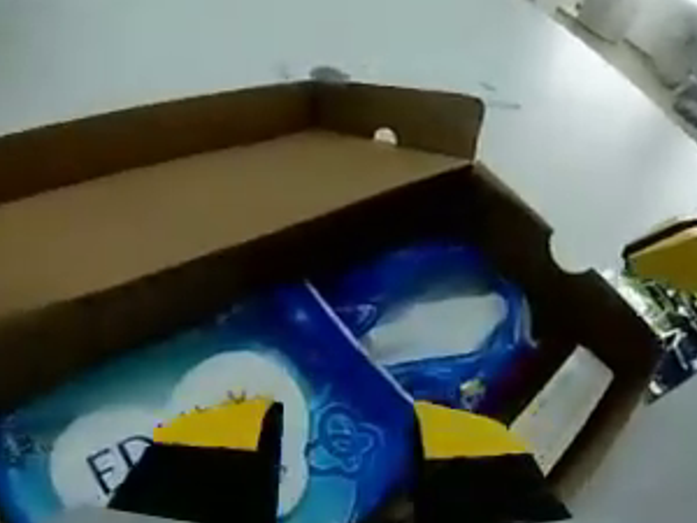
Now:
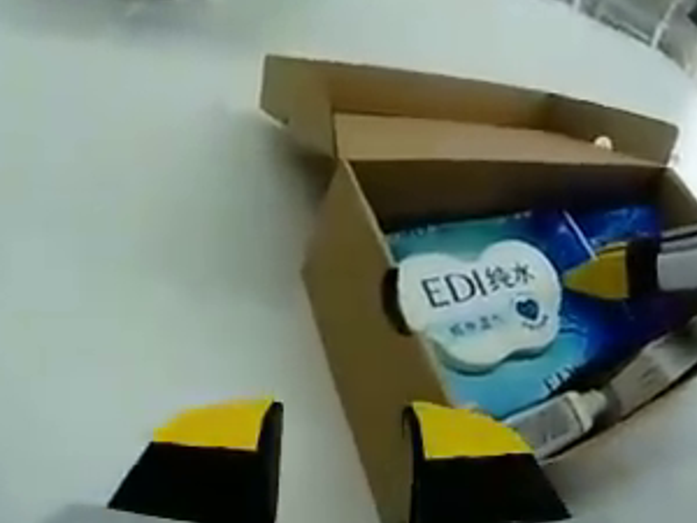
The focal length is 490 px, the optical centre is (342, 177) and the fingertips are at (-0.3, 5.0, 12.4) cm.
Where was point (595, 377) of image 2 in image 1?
[385, 522]
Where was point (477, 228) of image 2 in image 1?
[163, 355]
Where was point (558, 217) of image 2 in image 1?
[298, 295]
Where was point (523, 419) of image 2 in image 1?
out of view
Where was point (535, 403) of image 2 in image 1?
out of view
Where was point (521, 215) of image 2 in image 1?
[230, 312]
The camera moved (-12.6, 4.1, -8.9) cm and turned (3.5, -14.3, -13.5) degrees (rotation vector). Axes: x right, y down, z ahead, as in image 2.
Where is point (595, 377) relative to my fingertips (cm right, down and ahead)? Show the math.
Match in image 1: (385, 522)
Lens distortion: too large to triangulate
Estimated depth ≈ 24.2 cm
Right of the camera ≈ 14.8 cm
Down from the camera ≈ 11.7 cm
Offset = (right, down, depth) - fingertips = (14.8, 11.7, 24.2) - (-0.3, 5.0, 12.4) = (15.1, 6.7, 11.8) cm
Between the fingers? no
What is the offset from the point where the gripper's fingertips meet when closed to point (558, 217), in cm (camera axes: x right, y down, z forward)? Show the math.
Match in image 1: (298, 295)
Lens distortion: too large to triangulate
Estimated depth ≈ 30.7 cm
Right of the camera ≈ 14.5 cm
Down from the camera ≈ 2.7 cm
Offset = (right, down, depth) - fingertips = (14.5, 2.7, 30.7) - (-0.3, 5.0, 12.4) = (14.8, -2.3, 18.3) cm
Between the fingers? no
